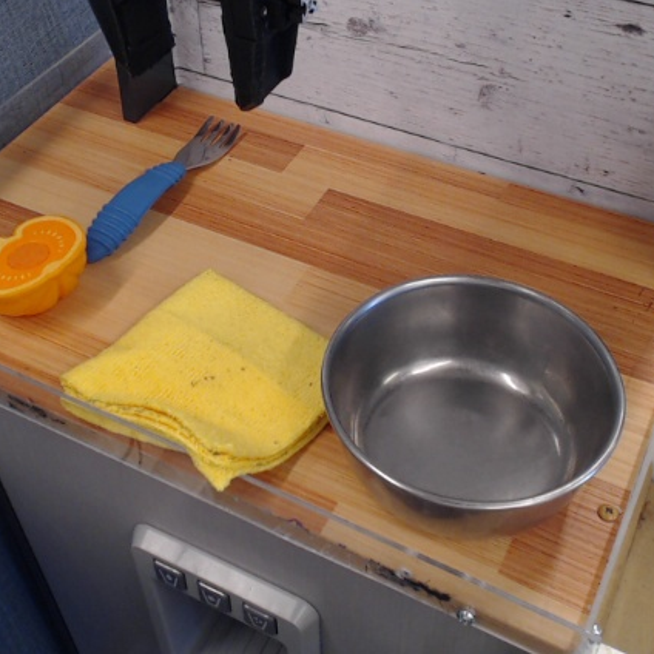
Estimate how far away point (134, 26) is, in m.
0.355
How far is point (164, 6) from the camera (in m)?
0.366
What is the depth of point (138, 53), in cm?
36.1
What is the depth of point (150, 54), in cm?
36.8
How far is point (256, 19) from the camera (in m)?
0.308
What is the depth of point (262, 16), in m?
0.309
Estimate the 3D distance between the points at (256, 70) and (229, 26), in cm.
1.8
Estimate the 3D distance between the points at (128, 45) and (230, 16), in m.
0.061
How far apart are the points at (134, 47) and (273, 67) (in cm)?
5.7
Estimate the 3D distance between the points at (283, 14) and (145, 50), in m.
0.076
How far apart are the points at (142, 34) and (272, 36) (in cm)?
5.7
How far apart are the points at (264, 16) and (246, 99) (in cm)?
3.6
